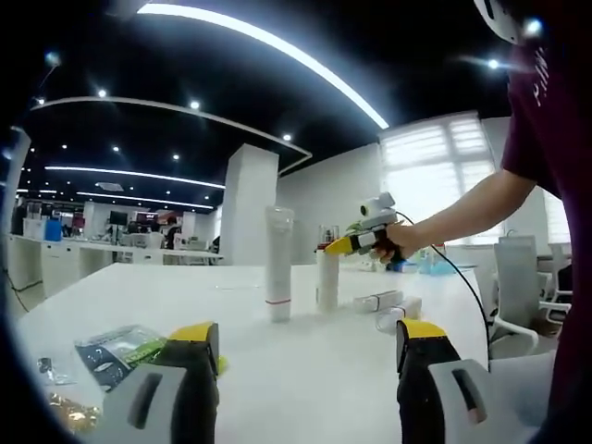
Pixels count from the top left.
The nearer to the camera, of the tall tube at (279, 264) and the surface at (237, 253), is the tall tube at (279, 264).
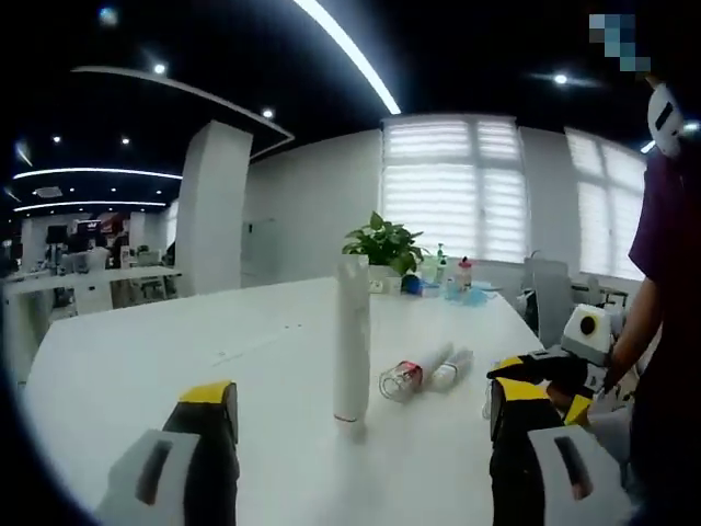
The nearer to the camera, of the potted plant at (383, 243) and the surface at (509, 294), is the potted plant at (383, 243).
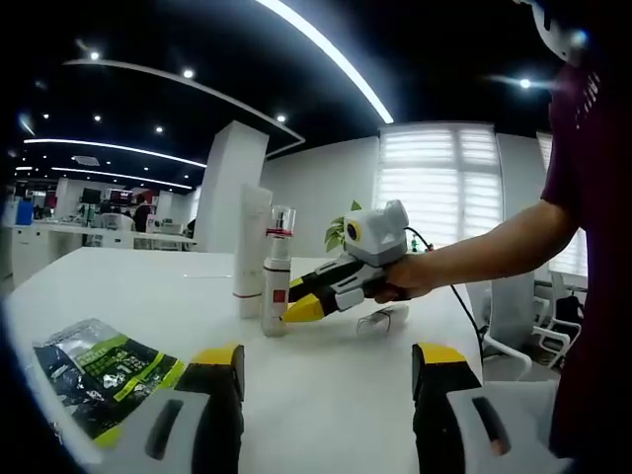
The nearer to the camera, of the red-collared bottle at (281, 229) and the small bottle at (274, 297), is the small bottle.
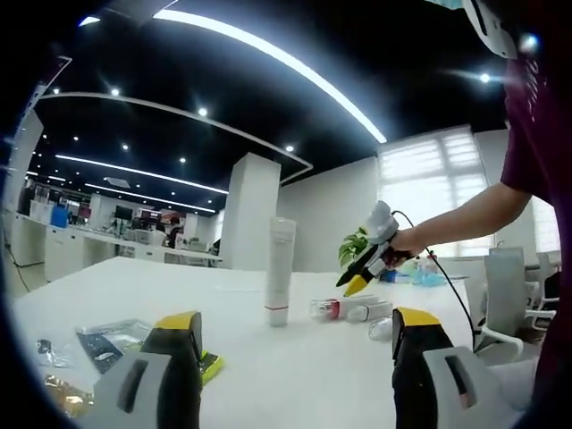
The nearer to the camera, of the plant at (356, 243) and the round white table at (241, 366), is the round white table.
